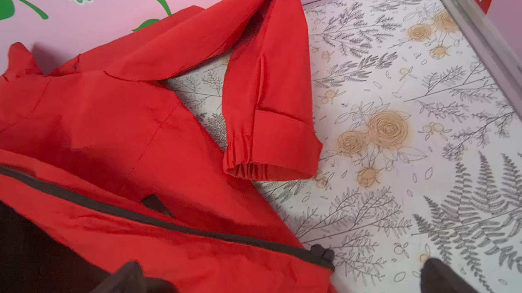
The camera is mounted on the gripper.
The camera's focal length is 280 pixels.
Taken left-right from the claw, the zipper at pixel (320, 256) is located 3 cm to the right.
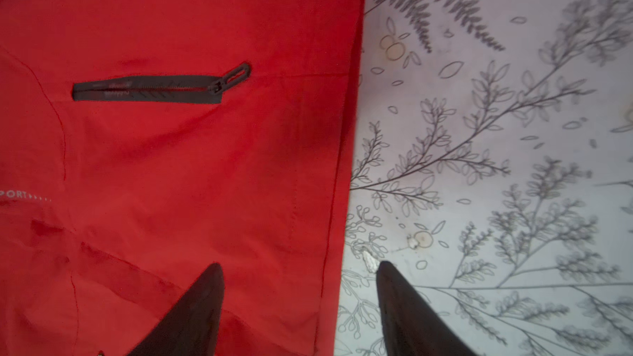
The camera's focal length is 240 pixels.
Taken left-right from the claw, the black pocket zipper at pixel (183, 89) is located 8 cm to the left.
